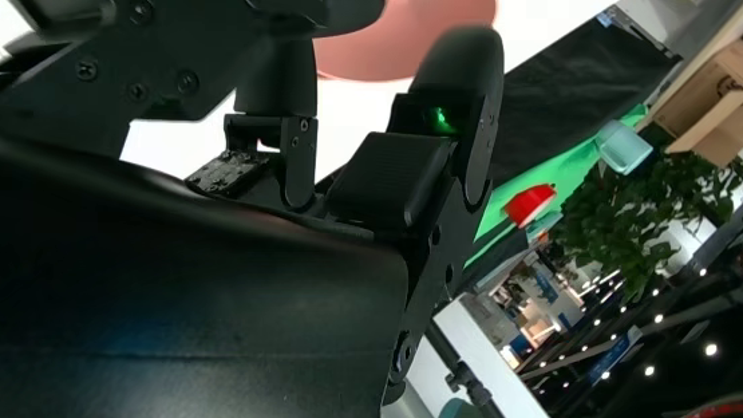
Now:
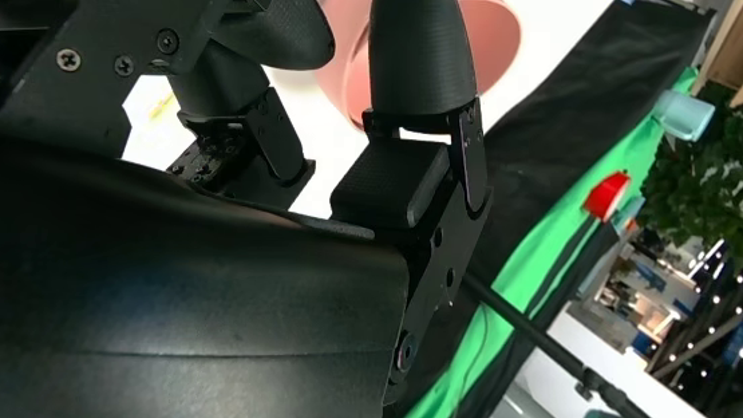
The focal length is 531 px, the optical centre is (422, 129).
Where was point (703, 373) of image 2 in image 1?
[565, 384]
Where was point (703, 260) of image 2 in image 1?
[596, 284]
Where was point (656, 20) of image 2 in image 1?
[625, 50]
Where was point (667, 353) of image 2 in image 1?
[539, 359]
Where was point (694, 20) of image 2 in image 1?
[659, 61]
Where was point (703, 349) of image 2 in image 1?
[572, 362]
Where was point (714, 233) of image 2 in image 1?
[614, 263]
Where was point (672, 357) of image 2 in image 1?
[543, 363]
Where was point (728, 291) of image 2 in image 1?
[610, 317]
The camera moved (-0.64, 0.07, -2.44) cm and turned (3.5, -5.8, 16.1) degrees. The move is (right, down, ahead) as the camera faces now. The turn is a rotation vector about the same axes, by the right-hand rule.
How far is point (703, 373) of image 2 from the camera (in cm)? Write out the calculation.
In image 1: (565, 384)
Lens distortion: small
Without the rotation = (565, 384) rotated by (-3.5, 5.8, -16.1) degrees = (705, 374)
Disparity in x = 705 - 703 = 2 px, too small to triangulate
Depth ~ 665.1 cm
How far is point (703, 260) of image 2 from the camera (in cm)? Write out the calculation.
In image 1: (596, 284)
Lens distortion: small
Without the rotation = (596, 284) rotated by (-3.5, 5.8, -16.1) degrees = (705, 261)
Disparity in x = 705 - 703 = 2 px, too small to triangulate
Depth ~ 688.4 cm
